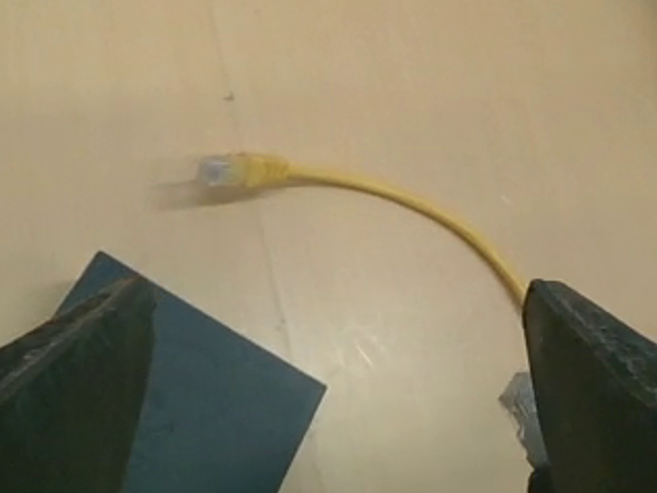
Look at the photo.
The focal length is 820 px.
Input: Is the spot at pixel [358, 44] or the spot at pixel [102, 365] the nearer one?
Output: the spot at pixel [102, 365]
Input: Which is the far one, the spot at pixel [129, 469] or the spot at pixel [508, 48]?
Output: the spot at pixel [508, 48]
Input: Which is at a greater distance from the camera, the spot at pixel [460, 460] or the spot at pixel [229, 479]?
Output: the spot at pixel [460, 460]
Input: how about the spot at pixel [221, 46], is it farther than 30 inches from the camera
(yes/no)
Output: no
Input: How far off is the spot at pixel [221, 46] from the spot at pixel [460, 460]? No need to be exact.
Output: approximately 9 inches
